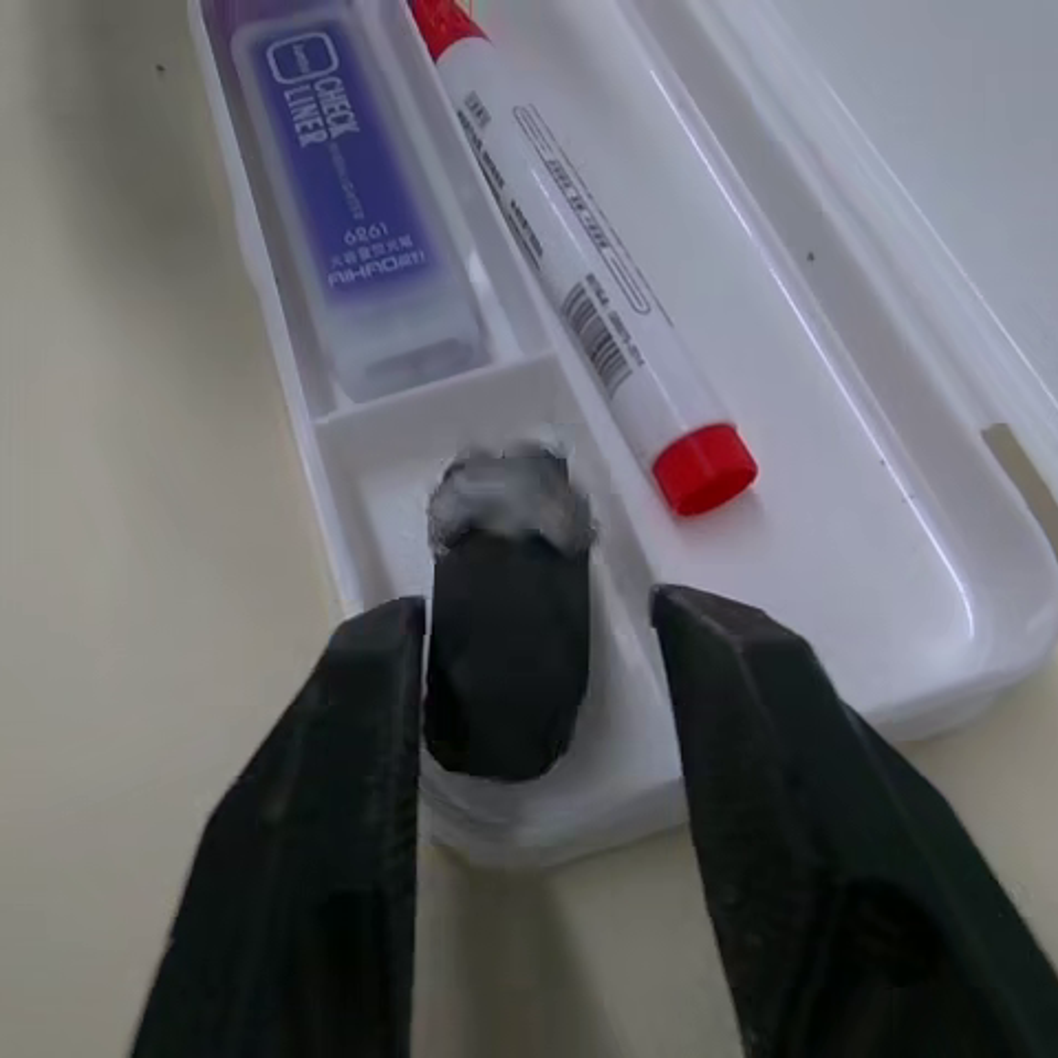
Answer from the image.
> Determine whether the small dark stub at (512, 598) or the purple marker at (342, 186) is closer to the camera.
the small dark stub
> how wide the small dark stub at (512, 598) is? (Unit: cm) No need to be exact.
~2 cm
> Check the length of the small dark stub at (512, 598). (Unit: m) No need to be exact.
~0.04 m
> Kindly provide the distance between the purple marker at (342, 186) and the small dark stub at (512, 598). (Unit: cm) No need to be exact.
~8 cm
